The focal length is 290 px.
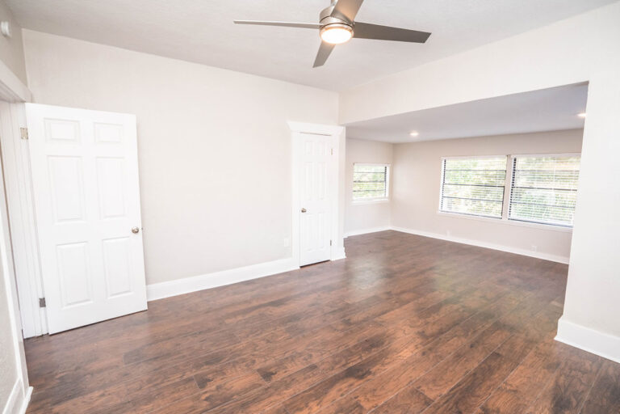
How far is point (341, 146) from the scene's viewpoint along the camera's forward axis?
15.9 ft

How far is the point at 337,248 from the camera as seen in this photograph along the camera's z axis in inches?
196

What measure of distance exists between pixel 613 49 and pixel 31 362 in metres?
5.06

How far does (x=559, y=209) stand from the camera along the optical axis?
203 inches

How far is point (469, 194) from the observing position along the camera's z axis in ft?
20.8

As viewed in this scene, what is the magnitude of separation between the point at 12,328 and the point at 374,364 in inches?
96.6

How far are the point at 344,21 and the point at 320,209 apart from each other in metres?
3.16

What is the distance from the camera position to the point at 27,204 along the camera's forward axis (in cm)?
250

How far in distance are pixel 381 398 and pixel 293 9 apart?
288 centimetres

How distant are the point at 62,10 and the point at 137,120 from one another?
1055mm

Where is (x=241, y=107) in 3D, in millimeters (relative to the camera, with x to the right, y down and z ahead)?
(-893, -1305, 3746)

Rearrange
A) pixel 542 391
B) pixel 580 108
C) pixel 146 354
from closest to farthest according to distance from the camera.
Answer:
pixel 542 391 → pixel 146 354 → pixel 580 108

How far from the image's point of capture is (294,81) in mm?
4039

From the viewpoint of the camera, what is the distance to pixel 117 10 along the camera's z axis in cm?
226

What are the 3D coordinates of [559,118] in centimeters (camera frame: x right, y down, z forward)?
(344, -122, 395)

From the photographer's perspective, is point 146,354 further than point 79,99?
No

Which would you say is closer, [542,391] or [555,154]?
[542,391]

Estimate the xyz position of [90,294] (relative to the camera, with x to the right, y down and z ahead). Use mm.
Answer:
(-2145, 854, 2791)

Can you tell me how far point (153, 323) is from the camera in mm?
2826

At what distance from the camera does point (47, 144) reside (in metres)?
2.51

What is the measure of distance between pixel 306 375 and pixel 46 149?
2898 mm

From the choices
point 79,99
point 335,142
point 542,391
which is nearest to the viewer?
point 542,391

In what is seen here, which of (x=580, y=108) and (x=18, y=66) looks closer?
(x=18, y=66)
